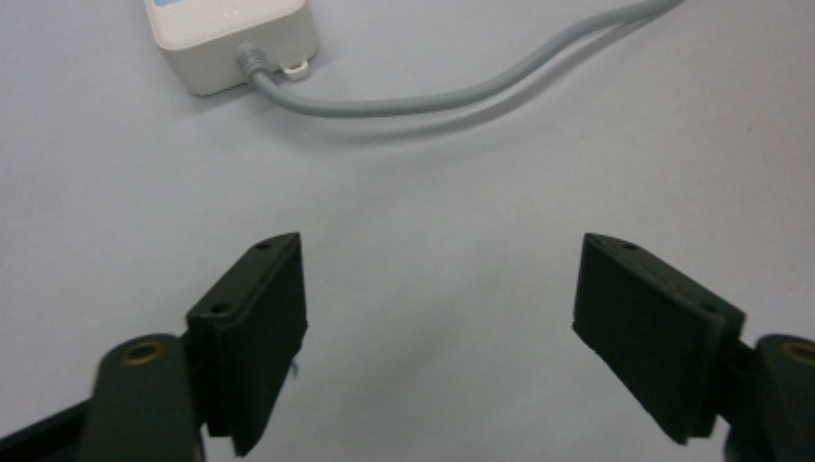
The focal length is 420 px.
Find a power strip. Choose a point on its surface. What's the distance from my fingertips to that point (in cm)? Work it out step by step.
Where the fingertips would meet: pixel (443, 259), depth ≈ 11.4 cm
Power strip: pixel (202, 27), depth ≈ 18.4 cm
Forward = object depth − fingertip depth = 18.4 − 11.4 = 7.0 cm
Right of the fingertips ≈ -10.1 cm
Down from the fingertips ≈ -9.8 cm
Distance = √(forward² + right² + down²) = √(7.0² + (-10.1)² + (-9.8)²) = 15.7 cm
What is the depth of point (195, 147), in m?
0.190
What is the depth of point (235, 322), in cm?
6.5
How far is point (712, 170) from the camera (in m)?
0.177
